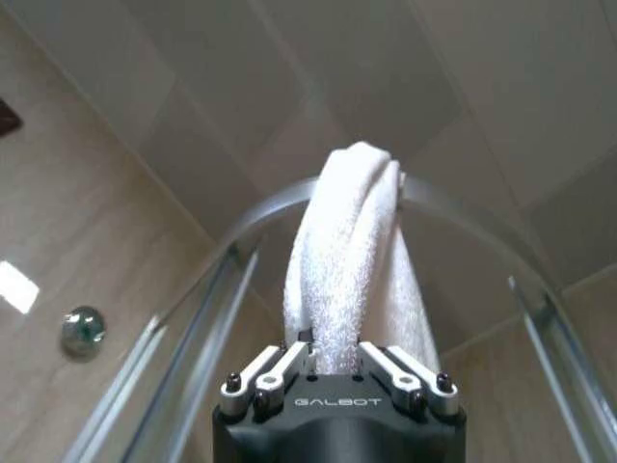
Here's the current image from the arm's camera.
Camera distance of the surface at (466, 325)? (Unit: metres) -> I'd estimate 1.126 m.
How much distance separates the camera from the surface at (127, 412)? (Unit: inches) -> Roughly 29.4 in.
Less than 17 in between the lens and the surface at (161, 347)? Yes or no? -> No.
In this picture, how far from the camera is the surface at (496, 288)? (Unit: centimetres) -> 104.7 cm.
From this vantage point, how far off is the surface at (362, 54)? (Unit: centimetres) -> Depth: 84.0 cm.
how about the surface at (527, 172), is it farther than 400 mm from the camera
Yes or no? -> Yes.
